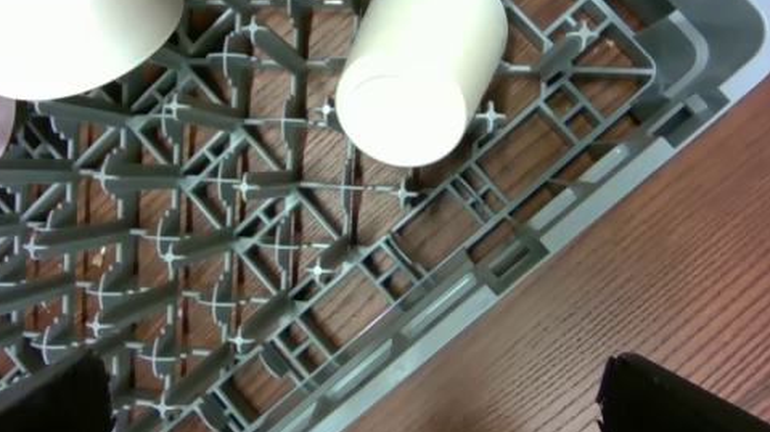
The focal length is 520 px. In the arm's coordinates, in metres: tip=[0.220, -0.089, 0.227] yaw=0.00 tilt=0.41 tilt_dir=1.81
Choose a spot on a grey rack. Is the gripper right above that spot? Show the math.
Grey rack: at (661, 0)
Where the gripper would land: (394, 234)
Gap right in the image ≈ 0.134 m
Gap up in the image ≈ 0.124 m
Image right, in the arm's axes = (cos(yaw), sin(yaw)) = (cos(0.00), sin(0.00)) = (1.000, 0.000)
Image up, in the arm's axes = (-sin(yaw), cos(yaw)) = (0.000, 1.000)
Move = gap right × image right + gap up × image up = 0.134 × (1.000, 0.000) + 0.124 × (0.000, 1.000) = (0.134, 0.124) m
Goal = tip + move = (0.220, -0.089) + (0.134, 0.124) = (0.354, 0.035) m
Distance to move = √(0.134² + 0.124²) = 0.183 m
Lined up (within 0.02 m)? 0.183 ≥ 0.02, so no
